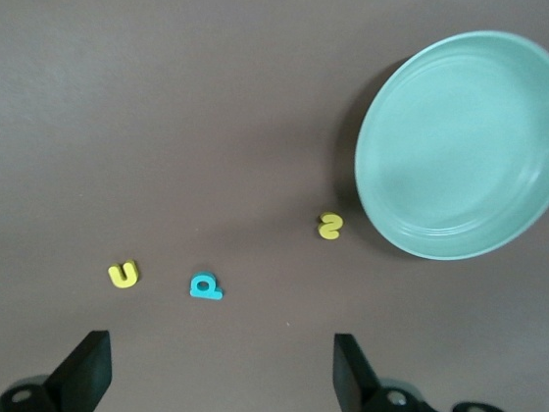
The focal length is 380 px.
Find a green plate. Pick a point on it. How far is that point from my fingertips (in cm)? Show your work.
Where the fingertips would meet: at (225, 341), depth ≈ 16.4 cm
Green plate: at (458, 155), depth ≈ 34.8 cm
Ahead = object depth − fingertip depth = 34.8 − 16.4 = 18.4 cm
Right of the fingertips ≈ 20.2 cm
Down from the fingertips ≈ -10.4 cm
Total distance = √(ahead² + right² + down²) = √(18.4² + 20.2² + (-10.4)²) = 29.2 cm
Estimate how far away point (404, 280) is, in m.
0.39
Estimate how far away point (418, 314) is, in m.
0.40
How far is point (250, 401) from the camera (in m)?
0.42
